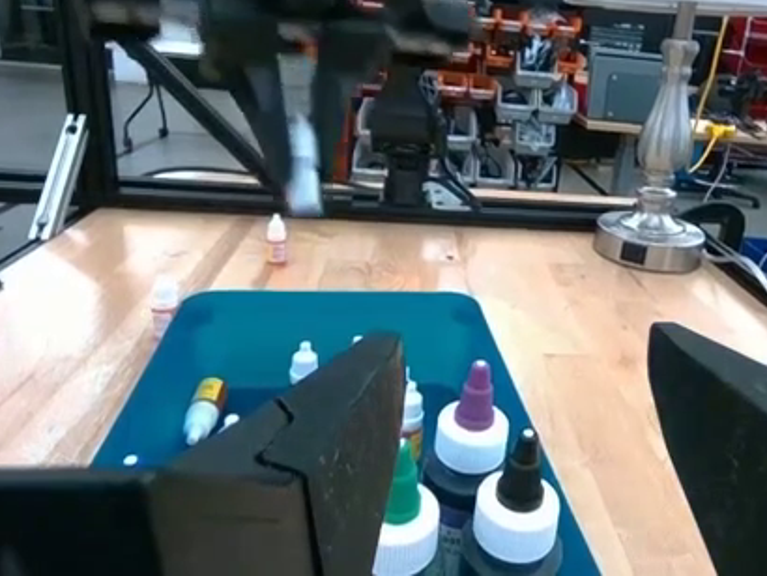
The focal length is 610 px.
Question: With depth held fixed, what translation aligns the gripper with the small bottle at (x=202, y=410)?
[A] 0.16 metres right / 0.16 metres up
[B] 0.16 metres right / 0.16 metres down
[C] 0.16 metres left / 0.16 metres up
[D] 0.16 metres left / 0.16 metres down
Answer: [D]

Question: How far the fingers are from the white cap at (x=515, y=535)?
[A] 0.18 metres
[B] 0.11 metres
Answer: [B]

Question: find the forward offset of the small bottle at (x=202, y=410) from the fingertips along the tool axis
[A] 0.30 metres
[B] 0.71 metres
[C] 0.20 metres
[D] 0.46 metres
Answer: [C]

